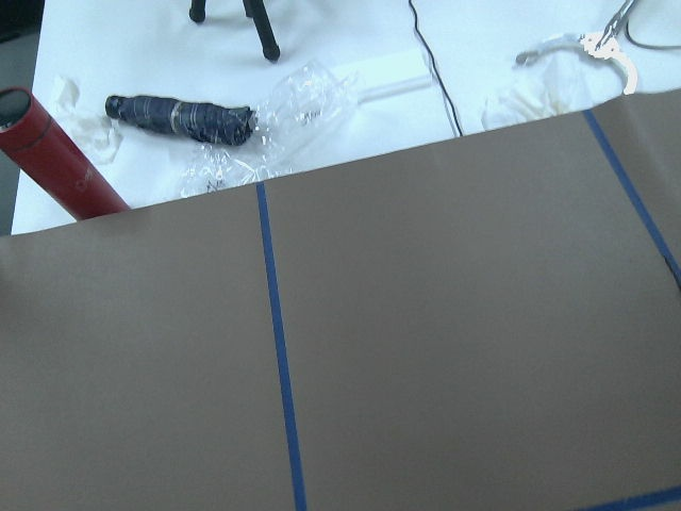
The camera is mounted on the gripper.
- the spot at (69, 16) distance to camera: 93.1 cm
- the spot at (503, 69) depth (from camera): 77.3 cm
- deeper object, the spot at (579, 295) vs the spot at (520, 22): the spot at (520, 22)
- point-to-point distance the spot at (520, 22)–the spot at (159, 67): 61.2 cm
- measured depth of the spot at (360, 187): 57.3 cm
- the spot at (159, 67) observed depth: 84.5 cm
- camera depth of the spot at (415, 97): 76.4 cm
